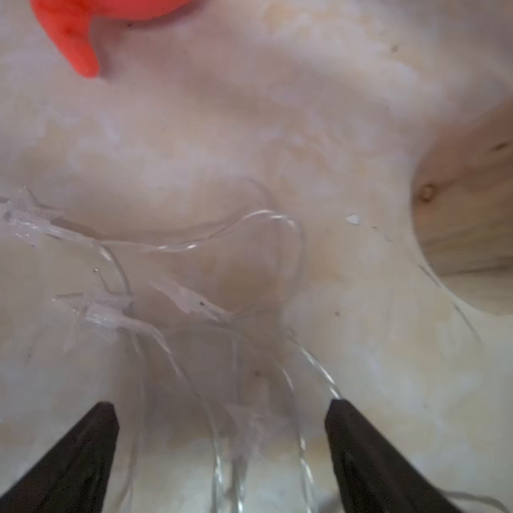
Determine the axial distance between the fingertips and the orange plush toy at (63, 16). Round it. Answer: Approximately 0.07m.
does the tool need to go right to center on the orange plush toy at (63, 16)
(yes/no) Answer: no
